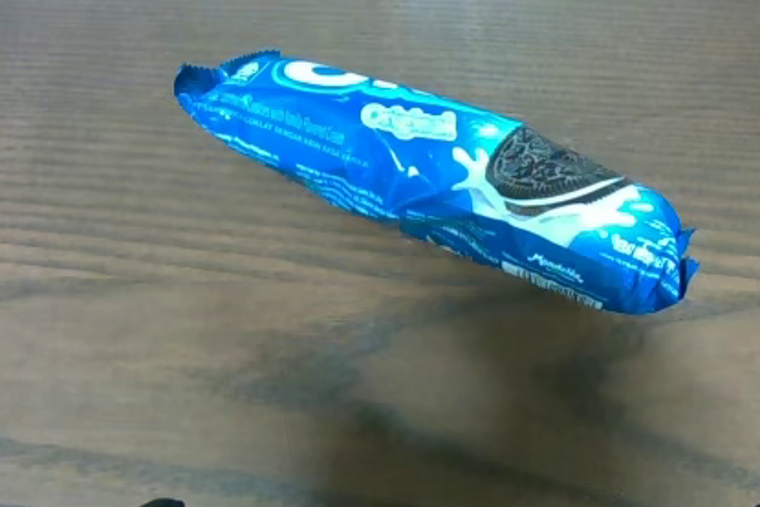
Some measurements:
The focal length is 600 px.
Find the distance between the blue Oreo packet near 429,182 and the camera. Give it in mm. Close to 194 mm.
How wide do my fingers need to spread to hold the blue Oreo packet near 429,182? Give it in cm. I'd put it at 4.7 cm.
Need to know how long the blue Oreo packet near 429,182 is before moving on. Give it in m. I'd put the blue Oreo packet near 429,182 at 0.184 m.
